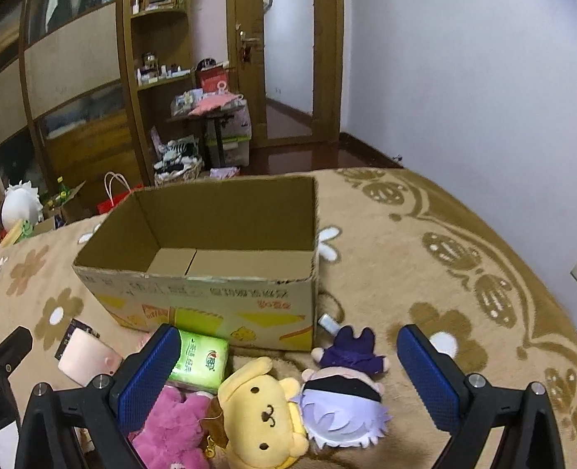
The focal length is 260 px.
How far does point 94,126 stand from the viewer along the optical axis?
1.07 metres

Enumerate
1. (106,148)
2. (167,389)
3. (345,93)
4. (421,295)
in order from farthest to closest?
(345,93)
(106,148)
(421,295)
(167,389)

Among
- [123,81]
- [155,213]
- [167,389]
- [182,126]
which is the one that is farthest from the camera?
[182,126]

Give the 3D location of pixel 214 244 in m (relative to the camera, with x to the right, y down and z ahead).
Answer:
(-0.101, 0.013, 0.342)

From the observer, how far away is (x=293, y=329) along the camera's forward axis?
0.664 ft

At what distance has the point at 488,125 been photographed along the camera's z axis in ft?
2.77

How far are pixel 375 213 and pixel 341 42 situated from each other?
6.551 ft

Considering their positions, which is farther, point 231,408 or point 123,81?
point 123,81

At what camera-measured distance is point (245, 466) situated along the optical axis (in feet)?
0.42

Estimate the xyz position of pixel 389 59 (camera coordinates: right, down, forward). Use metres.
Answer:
(0.667, -1.190, 1.332)

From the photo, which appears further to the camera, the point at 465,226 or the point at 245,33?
the point at 245,33

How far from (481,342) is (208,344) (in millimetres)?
299

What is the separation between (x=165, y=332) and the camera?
0.09 metres

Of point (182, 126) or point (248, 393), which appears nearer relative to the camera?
point (248, 393)

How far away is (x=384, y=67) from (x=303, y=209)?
1.71 meters

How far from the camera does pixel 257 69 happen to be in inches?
64.15

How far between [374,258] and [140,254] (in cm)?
32.0

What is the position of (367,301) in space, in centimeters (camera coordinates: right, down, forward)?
(9.1, 7.5, 27.5)

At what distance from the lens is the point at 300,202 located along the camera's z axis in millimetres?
285

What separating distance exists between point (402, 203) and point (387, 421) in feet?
1.25

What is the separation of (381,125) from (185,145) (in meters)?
1.33

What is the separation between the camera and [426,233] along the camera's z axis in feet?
1.22

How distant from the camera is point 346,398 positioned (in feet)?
0.52
